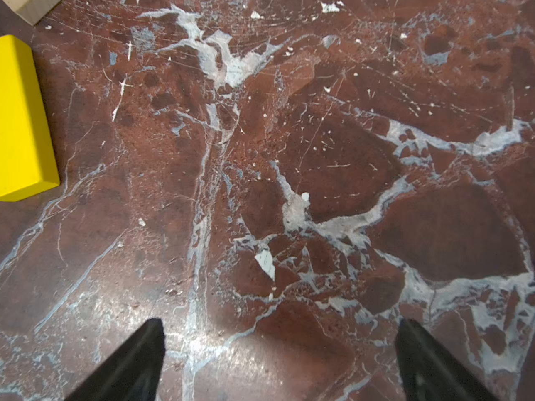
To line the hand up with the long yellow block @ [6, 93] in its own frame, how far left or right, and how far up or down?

Left 16.4 centimetres / up 5.1 centimetres.

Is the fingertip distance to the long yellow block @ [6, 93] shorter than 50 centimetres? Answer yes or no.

Yes.

